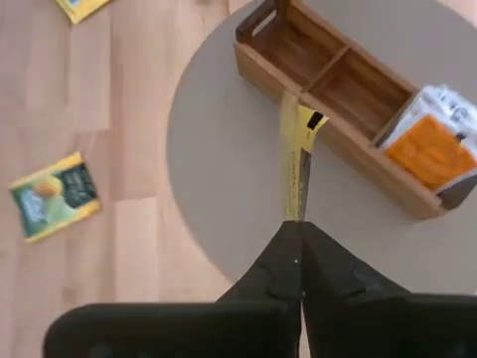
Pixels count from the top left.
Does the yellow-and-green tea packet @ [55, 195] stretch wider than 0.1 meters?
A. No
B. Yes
A
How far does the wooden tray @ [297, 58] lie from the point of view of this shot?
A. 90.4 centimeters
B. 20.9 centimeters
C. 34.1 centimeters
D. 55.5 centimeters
C
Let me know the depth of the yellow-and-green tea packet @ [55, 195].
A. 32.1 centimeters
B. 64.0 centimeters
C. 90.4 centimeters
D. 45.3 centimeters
A
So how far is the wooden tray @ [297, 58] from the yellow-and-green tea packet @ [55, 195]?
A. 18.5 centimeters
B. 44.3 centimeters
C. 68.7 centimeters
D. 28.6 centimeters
D
